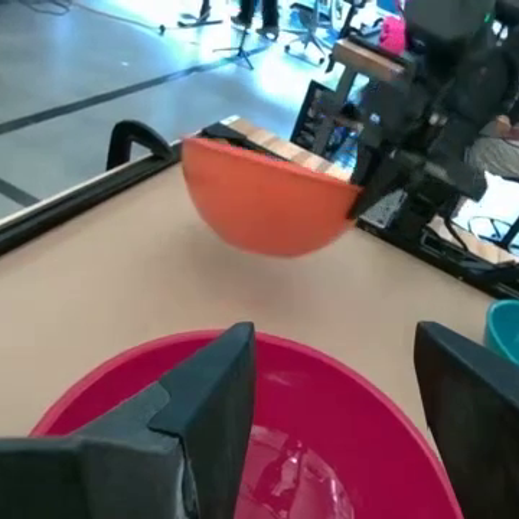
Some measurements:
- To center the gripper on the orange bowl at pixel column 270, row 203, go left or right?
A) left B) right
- A
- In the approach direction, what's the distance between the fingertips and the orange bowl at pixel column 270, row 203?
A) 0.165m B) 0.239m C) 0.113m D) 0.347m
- D
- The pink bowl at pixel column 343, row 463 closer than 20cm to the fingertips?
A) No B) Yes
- A
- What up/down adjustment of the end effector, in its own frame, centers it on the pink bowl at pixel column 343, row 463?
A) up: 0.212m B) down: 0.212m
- B
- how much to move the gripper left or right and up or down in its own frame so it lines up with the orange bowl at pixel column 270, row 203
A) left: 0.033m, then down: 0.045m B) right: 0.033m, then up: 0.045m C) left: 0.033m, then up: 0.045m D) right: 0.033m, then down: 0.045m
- A
